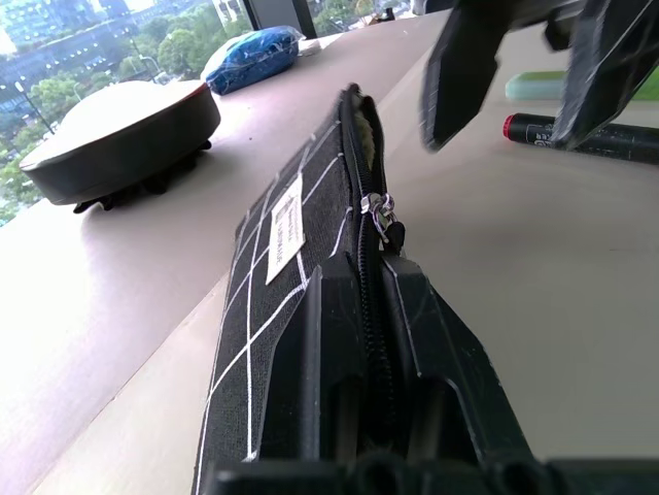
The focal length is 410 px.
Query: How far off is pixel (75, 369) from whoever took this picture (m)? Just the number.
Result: 0.234
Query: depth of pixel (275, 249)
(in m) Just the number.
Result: 0.162
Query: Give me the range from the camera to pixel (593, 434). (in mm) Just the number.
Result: 131
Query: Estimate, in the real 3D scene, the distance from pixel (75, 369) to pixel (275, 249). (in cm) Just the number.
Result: 16.2
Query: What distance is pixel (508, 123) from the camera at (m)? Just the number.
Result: 0.266
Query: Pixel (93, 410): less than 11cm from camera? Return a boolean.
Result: False
